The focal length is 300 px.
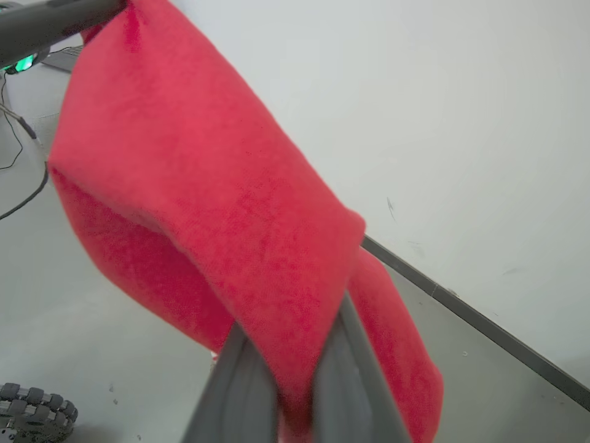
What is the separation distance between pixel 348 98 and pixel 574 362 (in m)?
0.635

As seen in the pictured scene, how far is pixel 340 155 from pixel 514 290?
47.4cm

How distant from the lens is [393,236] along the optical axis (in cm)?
74.0

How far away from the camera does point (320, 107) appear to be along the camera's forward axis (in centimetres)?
80.6

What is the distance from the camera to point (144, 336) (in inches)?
21.18

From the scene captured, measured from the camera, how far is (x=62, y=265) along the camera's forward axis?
2.162 feet

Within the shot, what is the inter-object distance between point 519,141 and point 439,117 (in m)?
0.134

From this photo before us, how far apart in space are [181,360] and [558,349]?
61.8cm

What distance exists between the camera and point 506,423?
54.4cm

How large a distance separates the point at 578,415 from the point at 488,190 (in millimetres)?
400

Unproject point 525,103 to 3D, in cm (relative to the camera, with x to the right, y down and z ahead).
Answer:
(31.4, -16.1, 42.0)

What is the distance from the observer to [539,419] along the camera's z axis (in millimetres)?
544

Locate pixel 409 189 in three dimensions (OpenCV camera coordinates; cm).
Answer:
(23.9, -6.6, 65.0)

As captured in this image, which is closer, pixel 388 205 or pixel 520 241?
pixel 520 241

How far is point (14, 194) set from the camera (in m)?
0.868

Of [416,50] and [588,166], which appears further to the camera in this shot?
[416,50]

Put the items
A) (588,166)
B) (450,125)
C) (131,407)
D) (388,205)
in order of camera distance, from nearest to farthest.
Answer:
1. (588,166)
2. (131,407)
3. (450,125)
4. (388,205)

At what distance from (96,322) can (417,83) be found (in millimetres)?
737

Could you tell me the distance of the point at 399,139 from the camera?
0.629 m

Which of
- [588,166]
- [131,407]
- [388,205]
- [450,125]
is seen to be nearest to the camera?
[588,166]

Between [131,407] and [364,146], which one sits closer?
[131,407]

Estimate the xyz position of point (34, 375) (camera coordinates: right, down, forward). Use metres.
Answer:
(-0.436, 0.258, 0.475)

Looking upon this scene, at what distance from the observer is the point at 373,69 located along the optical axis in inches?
24.43
